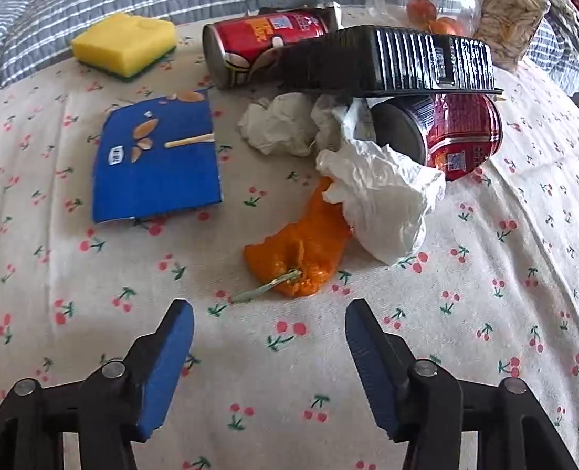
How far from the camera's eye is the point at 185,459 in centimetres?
10.6

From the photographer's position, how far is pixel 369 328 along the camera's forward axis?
0.09 m

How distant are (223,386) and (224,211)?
88 millimetres

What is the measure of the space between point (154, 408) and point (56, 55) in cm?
35.2

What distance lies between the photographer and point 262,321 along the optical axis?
0.461 ft

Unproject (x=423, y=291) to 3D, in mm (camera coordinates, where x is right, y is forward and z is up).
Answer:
(69, 154, -29)

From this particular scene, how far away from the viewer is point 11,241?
142mm

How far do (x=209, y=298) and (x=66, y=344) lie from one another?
7.7 cm

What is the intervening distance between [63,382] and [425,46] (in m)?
0.23

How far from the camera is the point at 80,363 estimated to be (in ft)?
0.39

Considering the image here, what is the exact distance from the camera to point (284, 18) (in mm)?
190

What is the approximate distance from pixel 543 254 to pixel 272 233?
180mm

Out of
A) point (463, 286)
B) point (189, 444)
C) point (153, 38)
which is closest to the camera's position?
point (189, 444)

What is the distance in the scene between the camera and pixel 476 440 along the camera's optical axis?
0.12m

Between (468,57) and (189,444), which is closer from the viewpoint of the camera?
(189,444)

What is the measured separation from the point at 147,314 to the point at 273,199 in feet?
0.29

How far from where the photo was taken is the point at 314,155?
0.19m

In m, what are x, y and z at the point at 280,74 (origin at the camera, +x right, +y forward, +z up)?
(-0.006, 0.212, 0.115)

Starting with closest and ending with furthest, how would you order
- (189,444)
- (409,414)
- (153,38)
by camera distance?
(409,414), (189,444), (153,38)

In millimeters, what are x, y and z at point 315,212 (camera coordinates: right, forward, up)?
(12, 143, 10)

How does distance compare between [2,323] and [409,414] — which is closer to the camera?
[409,414]

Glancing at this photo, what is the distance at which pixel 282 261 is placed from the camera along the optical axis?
0.14 meters
